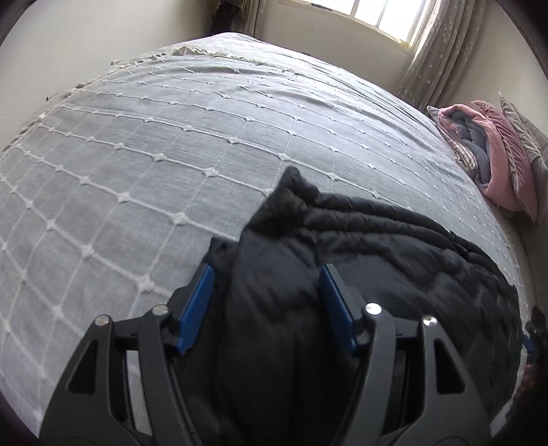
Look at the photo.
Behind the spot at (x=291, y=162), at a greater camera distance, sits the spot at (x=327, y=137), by 66 mm.
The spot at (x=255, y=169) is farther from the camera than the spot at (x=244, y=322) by 127 mm.
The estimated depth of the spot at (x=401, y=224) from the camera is 182 mm.
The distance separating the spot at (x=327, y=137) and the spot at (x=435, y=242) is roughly 232 mm.
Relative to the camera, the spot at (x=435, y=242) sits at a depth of 179 mm.
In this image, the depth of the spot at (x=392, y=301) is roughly 129 mm.
